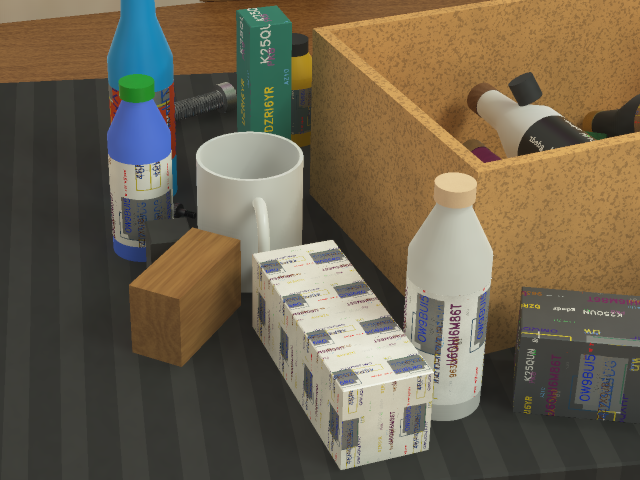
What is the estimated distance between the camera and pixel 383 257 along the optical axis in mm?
1292

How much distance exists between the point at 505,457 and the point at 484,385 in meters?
0.089

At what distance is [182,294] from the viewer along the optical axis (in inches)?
45.13

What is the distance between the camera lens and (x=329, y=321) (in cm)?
110.5

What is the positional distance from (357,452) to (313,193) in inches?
15.88

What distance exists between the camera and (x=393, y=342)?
3.552 ft

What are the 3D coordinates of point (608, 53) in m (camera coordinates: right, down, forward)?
(0.288, -0.186, 1.481)

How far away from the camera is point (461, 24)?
1389 mm

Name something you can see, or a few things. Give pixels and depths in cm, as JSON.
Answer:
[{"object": "bolt", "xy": [208, 102], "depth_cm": 154.8}, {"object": "box", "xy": [341, 354], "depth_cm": 106.8}]

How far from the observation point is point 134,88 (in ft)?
4.060

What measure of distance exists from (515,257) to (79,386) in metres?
0.354

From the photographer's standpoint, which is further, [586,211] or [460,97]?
[460,97]

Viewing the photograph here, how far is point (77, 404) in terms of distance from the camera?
1128 mm

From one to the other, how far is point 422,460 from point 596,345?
154mm

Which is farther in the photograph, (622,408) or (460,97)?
(460,97)

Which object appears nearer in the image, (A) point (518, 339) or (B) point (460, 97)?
(A) point (518, 339)

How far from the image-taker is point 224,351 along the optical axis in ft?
3.911

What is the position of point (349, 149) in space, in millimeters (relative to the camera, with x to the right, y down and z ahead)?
(26, -80, 1314)
